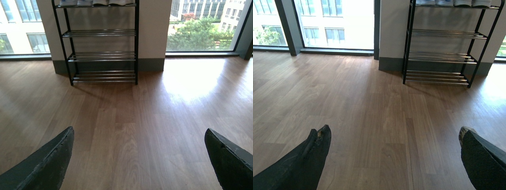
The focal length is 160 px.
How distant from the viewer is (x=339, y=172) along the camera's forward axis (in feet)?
1.883

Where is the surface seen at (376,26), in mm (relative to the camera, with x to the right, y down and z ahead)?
(-26, -644, 1428)

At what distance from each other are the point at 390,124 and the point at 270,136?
21.56 inches

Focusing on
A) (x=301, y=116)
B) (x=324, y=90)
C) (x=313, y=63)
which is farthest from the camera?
(x=313, y=63)

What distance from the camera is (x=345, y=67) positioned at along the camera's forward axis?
1395 millimetres

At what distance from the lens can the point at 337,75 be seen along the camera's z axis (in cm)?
125.5

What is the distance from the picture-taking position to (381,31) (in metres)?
1.194

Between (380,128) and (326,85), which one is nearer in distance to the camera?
(380,128)

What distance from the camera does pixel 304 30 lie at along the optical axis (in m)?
1.639

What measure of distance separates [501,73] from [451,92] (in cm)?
62.8

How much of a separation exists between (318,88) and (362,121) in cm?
48.2

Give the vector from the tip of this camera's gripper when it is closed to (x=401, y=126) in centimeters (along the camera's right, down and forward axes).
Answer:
(9.9, 12.1, 65.9)

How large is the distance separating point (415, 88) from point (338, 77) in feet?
1.960

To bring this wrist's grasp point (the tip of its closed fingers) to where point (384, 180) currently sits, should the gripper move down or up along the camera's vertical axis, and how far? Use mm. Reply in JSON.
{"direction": "down", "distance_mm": 272}

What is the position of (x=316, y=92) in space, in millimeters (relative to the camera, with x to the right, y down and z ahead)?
(-414, -32, 1027)

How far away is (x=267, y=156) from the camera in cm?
61.8

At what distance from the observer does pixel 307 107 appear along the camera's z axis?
0.883m

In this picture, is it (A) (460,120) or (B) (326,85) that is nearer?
(A) (460,120)

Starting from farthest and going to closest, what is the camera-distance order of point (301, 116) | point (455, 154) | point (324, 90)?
point (324, 90)
point (301, 116)
point (455, 154)

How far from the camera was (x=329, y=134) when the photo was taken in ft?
0.318

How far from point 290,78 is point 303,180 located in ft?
4.373

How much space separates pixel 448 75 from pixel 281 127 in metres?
1.183

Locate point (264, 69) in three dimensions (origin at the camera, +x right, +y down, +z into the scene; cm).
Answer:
(-98.9, -23.7, 135.0)

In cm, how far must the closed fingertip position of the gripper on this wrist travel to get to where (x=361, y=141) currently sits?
61.9

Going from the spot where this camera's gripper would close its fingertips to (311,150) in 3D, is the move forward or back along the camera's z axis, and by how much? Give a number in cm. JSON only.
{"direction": "back", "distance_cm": 2.6}

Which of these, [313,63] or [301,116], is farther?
[313,63]

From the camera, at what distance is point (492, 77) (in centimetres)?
124.0
